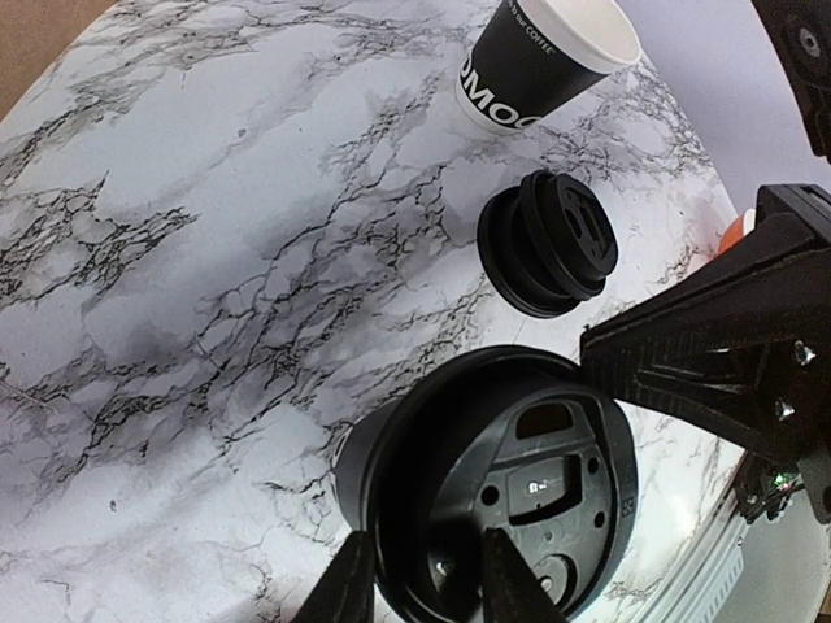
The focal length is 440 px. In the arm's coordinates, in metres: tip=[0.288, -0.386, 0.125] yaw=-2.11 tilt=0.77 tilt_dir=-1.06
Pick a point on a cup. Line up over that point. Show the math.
Cup: pixel (543, 51)
Where the gripper would land: (427, 548)
Offset right in the picture ≈ 0.090 m
Offset up in the picture ≈ 0.219 m
Picture right, in the arm's axes = (cos(yaw), sin(yaw)) = (cos(-2.11), sin(-2.11)) = (-0.513, -0.858)
Picture up, in the arm's axes = (-sin(yaw), cos(yaw)) = (0.858, -0.513)
Move = offset right × picture right + offset up × picture up = 0.090 × (-0.513, -0.858) + 0.219 × (0.858, -0.513) = (0.142, -0.190) m
Target = tip + move = (0.288, -0.386) + (0.142, -0.190) = (0.430, -0.576) m
Distance to move = √(0.142² + (-0.190)²) = 0.237 m
Lined up to begin with (within 0.02 m)? 0.237 ≥ 0.02, so no
